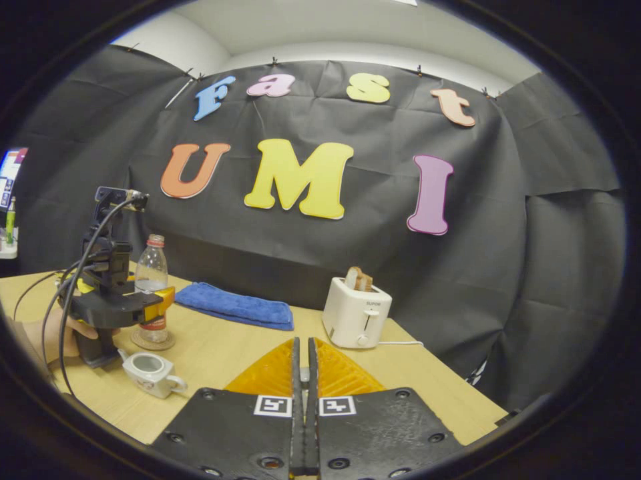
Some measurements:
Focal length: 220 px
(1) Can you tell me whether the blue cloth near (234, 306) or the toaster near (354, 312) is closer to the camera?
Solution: The toaster
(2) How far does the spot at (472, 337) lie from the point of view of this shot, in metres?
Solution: 0.608 m
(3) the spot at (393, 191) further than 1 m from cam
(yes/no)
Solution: No
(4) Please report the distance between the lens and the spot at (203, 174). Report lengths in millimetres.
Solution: 772 mm
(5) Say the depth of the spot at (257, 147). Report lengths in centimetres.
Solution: 75.3 cm
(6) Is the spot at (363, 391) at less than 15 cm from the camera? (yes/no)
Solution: Yes
